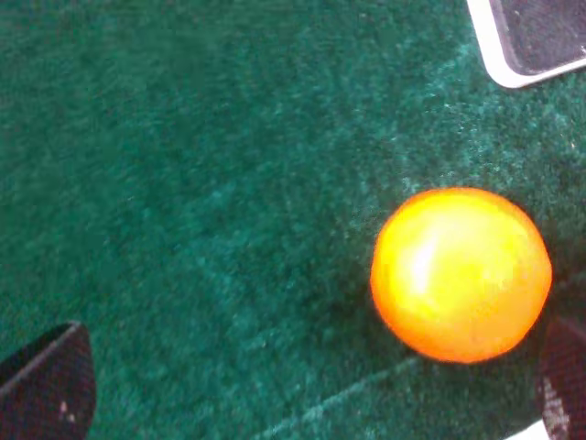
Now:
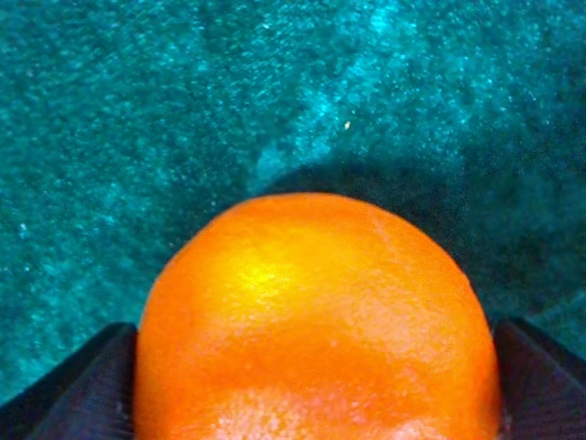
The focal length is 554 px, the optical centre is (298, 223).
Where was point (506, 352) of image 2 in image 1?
on the gripper
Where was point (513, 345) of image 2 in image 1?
on the gripper
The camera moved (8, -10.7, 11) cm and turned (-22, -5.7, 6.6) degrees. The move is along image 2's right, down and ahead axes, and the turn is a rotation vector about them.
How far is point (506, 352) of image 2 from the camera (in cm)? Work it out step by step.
Match in image 1: it moves with the camera, so can't triangulate
Depth by eye ≈ 11.5 cm
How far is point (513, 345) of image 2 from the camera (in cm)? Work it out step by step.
Match in image 1: it moves with the camera, so can't triangulate
Depth by eye ≈ 11.3 cm
